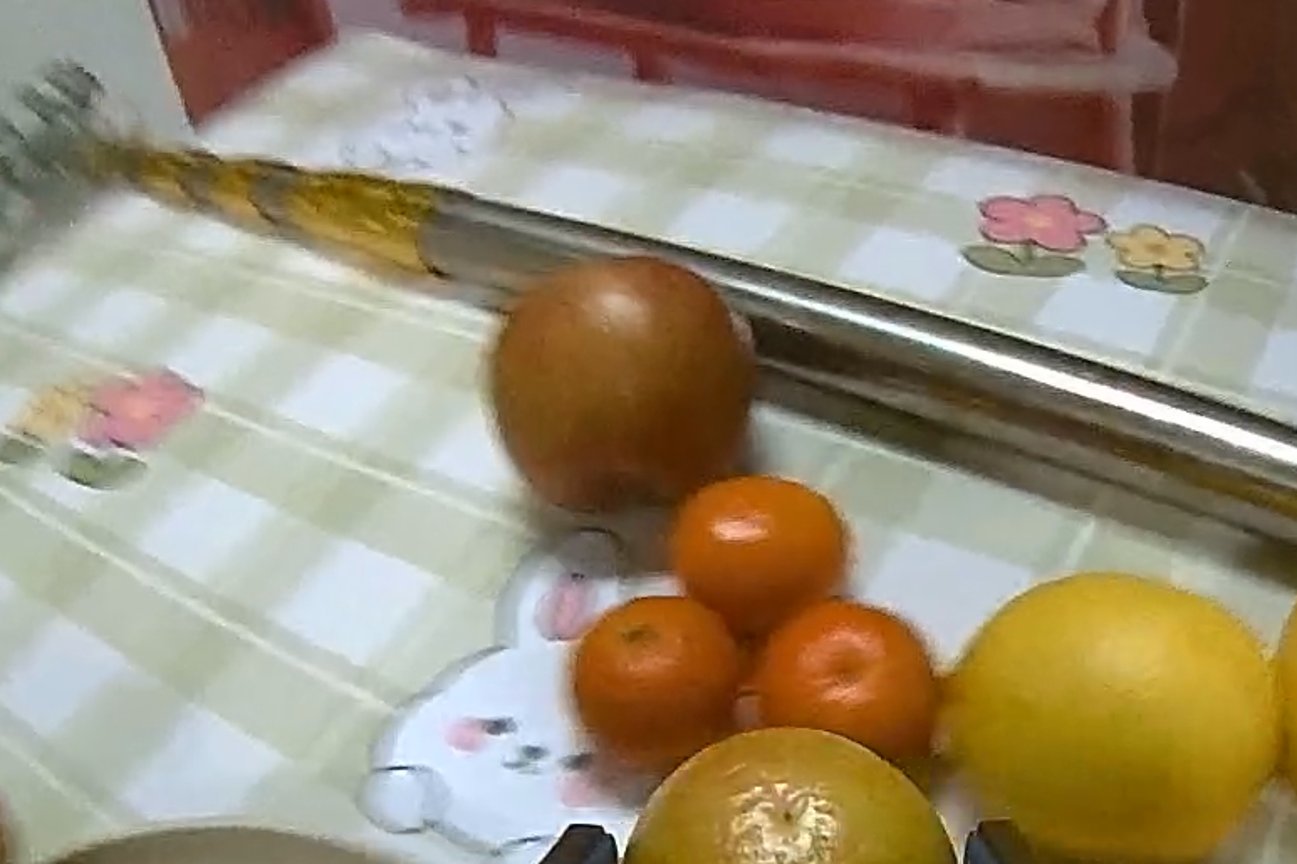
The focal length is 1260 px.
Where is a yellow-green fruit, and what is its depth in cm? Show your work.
Position in the image: (1104, 708)
Edges: (1067, 853), (1157, 583)
Size in the image = √((1157 − 1067)² + (853 − 583)²) = 285 px
Actual size ≈ 5.1 cm
Distance from the camera = focal length × actual size / size in the image = 1260 × 5.1 / 285 = 22.5 cm
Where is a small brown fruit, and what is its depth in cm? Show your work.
Position in the image: (619, 376)
Edges: (490, 399), (754, 367)
Size in the image = √((754 − 490)² + (399 − 367)²) = 266 px
Actual size ≈ 6.4 cm
Distance from the camera = focal length × actual size / size in the image = 1260 × 6.4 / 266 = 30.3 cm
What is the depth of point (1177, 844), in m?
0.212
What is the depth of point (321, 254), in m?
0.427
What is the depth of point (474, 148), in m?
0.476
